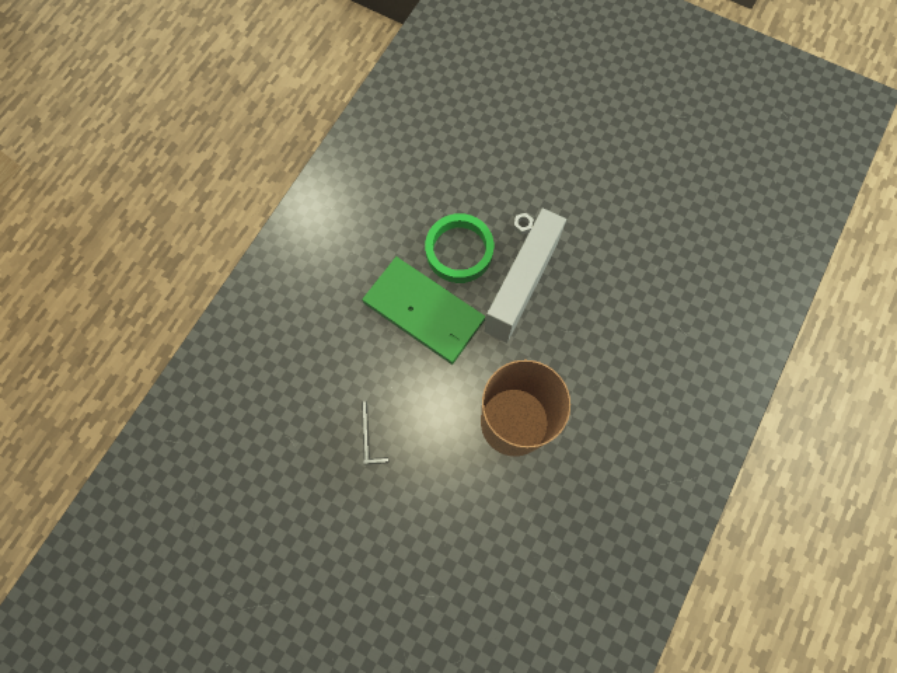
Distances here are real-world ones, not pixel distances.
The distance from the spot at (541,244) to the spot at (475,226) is 4.7 inches.
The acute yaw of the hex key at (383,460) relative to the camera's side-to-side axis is 85°.
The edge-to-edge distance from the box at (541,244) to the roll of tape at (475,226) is 1.5 inches.
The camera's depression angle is 74°.
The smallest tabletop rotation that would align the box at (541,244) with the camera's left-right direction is 63°.
